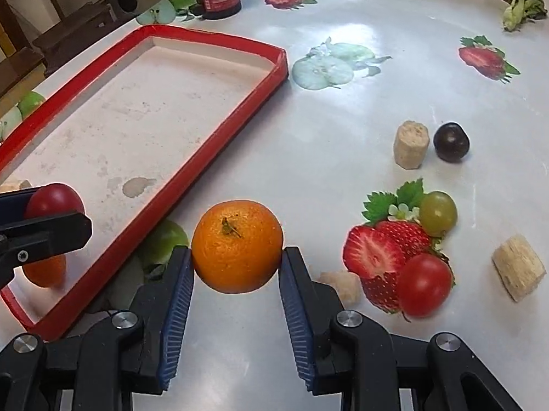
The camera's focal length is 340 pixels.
<question>Thinking about the beige cork-like block seen at (x=515, y=267), would the red-rimmed tray seen at (x=156, y=107) need to go farther away from the camera or closer to the camera to end up in the same spot?
1: closer 2: farther</question>
<answer>1</answer>
<question>For the red tomato seen at (x=424, y=277) to end up horizontally centred in the image, which way sideways does it need to move?
1: left 2: right</question>
<answer>1</answer>
<question>From where the camera sits, is the red tomato seen at (x=424, y=277) farther or closer than the red-rimmed tray seen at (x=156, y=107)?
1: closer 2: farther</question>
<answer>1</answer>
<question>If you use the red-rimmed tray seen at (x=156, y=107) as a reference, is the red tomato seen at (x=424, y=277) on the left or the right in the photo?
1: right 2: left</question>
<answer>1</answer>
<question>Is the orange seen at (x=238, y=235) a place that the red-rimmed tray seen at (x=156, y=107) reaches by moving closer to the camera or farther from the camera?
1: closer 2: farther</question>
<answer>1</answer>
<question>Pick right or left: which side of the beige cork-like block seen at (x=515, y=267) is the red tomato seen at (x=424, y=277) on in the image?
1: left 2: right</question>
<answer>1</answer>
<question>Is the measured width of the orange seen at (x=238, y=235) above 2 centimeters?
1: No 2: Yes</question>
<answer>2</answer>
